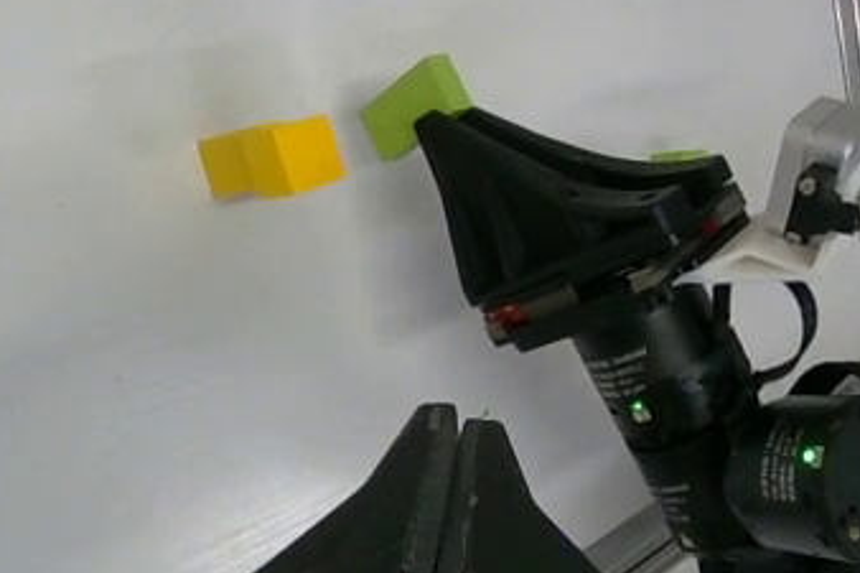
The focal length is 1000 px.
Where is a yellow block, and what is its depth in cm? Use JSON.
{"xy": [276, 159], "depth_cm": 36.4}
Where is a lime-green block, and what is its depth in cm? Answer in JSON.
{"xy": [428, 90], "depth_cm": 40.6}
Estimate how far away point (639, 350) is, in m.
0.372
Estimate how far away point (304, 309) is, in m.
0.453
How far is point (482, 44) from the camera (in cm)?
52.4
